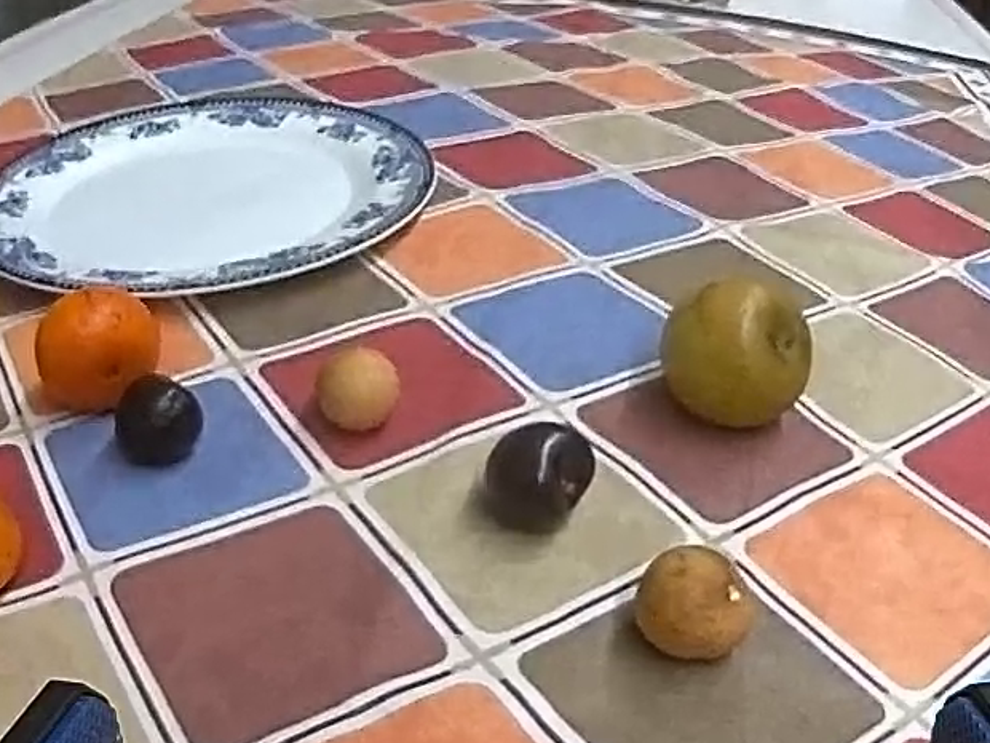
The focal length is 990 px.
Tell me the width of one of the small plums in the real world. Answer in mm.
Around 28 mm

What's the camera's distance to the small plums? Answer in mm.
Around 260 mm

